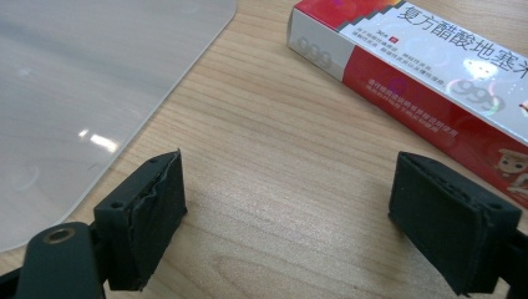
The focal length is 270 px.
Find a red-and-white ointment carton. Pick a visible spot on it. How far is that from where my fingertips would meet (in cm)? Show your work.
Where the fingertips would meet: at (284, 165), depth ≈ 11.2 cm
Red-and-white ointment carton: at (437, 75), depth ≈ 10.3 cm
Forward = object depth − fingertip depth = 10.3 − 11.2 = -0.9 cm
Right of the fingertips ≈ 5.8 cm
Down from the fingertips ≈ -3.5 cm
Total distance = √(forward² + right² + down²) = √((-0.9)² + 5.8² + (-3.5)²) = 6.8 cm
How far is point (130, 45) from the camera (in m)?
0.15
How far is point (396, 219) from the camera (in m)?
0.10
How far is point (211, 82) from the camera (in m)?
0.13
